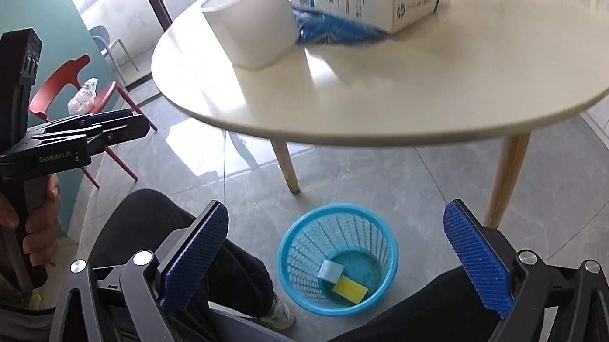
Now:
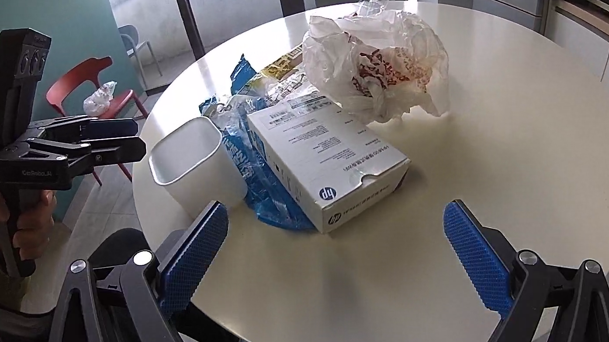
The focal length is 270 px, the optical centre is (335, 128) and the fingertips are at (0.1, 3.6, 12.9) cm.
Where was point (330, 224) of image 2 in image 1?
[398, 18]
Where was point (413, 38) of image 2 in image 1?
out of view
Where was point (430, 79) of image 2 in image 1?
out of view
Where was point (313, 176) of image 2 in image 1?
out of view
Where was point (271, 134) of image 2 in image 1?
out of view
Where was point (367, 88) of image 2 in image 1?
out of view
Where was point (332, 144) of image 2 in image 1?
out of view
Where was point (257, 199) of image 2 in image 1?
[311, 36]
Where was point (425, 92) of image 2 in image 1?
out of view
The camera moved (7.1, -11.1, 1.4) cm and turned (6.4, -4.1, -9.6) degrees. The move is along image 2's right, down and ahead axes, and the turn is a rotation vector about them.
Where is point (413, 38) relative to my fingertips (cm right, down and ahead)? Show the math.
In image 1: out of view, so can't triangulate
Depth by eye ≈ 23.2 cm
Right of the camera ≈ 7.1 cm
Down from the camera ≈ -8.4 cm
Offset = (right, down, depth) − fingertips = (7.1, -8.4, 23.2) − (0.1, 3.6, 12.9) = (7.0, -12.0, 10.3) cm
Between the fingers? no
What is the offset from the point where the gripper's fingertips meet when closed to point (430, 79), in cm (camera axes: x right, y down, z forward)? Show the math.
In image 1: out of view, so can't triangulate
Depth by eye ≈ 23.8 cm
Right of the camera ≈ 8.8 cm
Down from the camera ≈ -4.6 cm
Offset = (right, down, depth) − fingertips = (8.8, -4.6, 23.8) − (0.1, 3.6, 12.9) = (8.7, -8.2, 10.9) cm
Between the fingers? no
